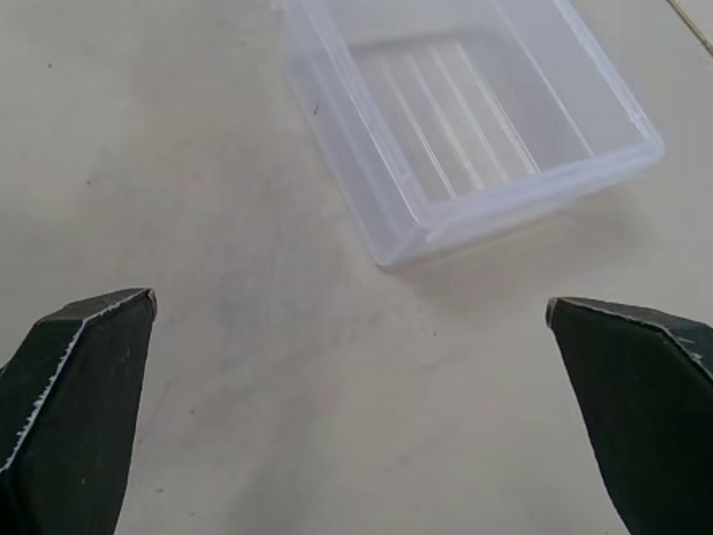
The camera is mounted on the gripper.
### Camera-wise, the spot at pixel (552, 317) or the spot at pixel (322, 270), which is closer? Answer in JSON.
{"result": "spot at pixel (552, 317)"}

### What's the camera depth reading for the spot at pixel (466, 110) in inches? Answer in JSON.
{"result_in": 9.8}

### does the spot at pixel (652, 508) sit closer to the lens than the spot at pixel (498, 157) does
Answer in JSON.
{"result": true}

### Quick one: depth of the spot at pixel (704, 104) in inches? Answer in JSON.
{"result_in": 12.3}

